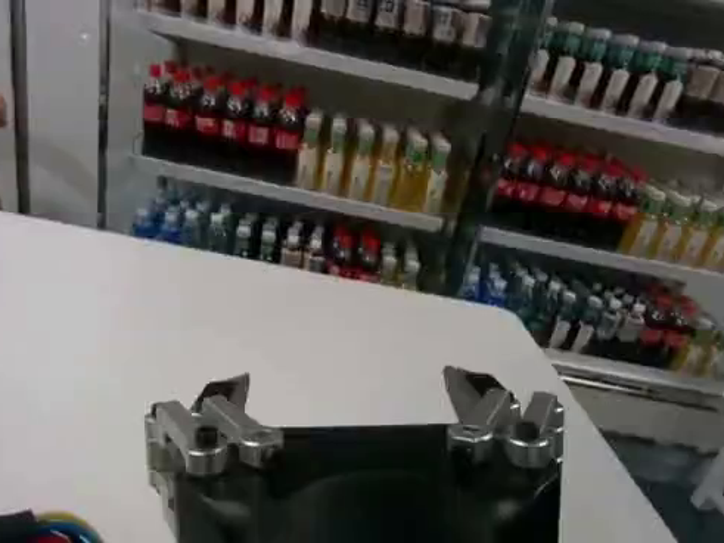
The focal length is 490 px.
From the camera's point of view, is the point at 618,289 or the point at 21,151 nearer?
the point at 618,289

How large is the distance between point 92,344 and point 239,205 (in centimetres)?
120.2

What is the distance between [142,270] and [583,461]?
0.500 m

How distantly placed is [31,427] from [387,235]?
1.343 meters

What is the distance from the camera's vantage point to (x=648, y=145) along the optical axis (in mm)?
1660

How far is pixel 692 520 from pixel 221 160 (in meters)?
1.751

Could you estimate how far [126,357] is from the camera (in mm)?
412

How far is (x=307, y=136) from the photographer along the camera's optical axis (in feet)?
4.337

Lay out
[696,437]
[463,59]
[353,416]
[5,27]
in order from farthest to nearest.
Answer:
1. [5,27]
2. [696,437]
3. [463,59]
4. [353,416]

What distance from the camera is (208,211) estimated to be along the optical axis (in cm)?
146.0

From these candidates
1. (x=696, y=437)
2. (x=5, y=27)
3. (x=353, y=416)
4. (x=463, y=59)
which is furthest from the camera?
(x=5, y=27)

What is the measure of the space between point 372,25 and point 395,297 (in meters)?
0.892

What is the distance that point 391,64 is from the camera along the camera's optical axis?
49.98 inches

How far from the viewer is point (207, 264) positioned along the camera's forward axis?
2.034ft

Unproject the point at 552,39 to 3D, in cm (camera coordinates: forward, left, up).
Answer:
(126.9, -48.3, 59.0)

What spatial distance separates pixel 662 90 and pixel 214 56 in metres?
1.292

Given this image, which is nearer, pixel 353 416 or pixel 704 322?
pixel 353 416

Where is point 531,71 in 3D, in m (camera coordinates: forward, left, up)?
(1.183, -0.401, 0.474)

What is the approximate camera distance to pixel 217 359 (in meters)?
0.440

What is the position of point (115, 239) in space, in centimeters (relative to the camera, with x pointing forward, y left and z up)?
(62.2, 32.2, 4.1)

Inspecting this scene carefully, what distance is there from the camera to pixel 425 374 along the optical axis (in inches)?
19.60

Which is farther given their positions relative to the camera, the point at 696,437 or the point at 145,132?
the point at 696,437

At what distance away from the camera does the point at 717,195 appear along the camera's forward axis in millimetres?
1603
